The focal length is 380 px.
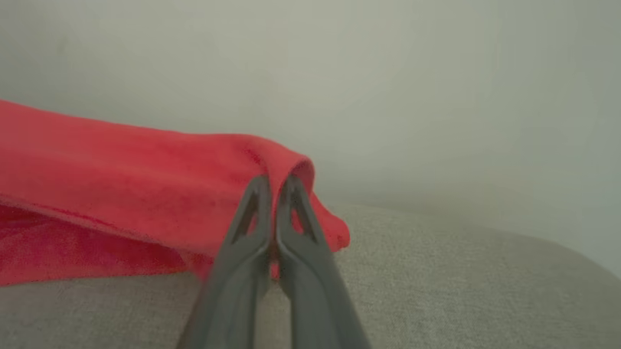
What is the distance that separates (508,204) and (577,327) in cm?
23.2

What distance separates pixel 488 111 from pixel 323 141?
6.30 inches

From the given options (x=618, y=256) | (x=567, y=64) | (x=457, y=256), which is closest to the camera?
(x=457, y=256)

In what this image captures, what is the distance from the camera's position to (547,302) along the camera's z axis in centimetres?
23.4

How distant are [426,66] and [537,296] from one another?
0.203 m

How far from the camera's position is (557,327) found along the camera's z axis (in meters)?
0.220

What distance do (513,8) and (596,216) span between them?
0.964 feet

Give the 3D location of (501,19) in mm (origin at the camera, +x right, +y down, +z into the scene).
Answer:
(157, -127, 312)

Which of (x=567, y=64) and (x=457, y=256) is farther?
(x=567, y=64)

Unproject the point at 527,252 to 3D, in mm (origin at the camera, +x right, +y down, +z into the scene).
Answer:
(155, 55, 273)

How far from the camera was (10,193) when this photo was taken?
0.150m

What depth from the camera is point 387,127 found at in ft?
1.233

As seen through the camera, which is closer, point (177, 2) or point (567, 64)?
point (177, 2)

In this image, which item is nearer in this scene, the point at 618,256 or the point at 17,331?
the point at 17,331

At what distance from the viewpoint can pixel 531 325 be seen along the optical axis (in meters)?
0.215

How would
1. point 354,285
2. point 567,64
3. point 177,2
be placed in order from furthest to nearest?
point 567,64 > point 177,2 > point 354,285

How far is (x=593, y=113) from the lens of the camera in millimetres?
366

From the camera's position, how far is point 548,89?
1.150 ft

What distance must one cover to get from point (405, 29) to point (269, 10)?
0.376 ft

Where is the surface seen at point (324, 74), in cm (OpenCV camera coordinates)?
(1.2, -9.1, 34.0)

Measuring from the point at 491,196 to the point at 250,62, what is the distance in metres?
0.304

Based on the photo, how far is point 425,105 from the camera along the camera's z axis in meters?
0.361

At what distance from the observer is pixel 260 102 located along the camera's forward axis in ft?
1.174
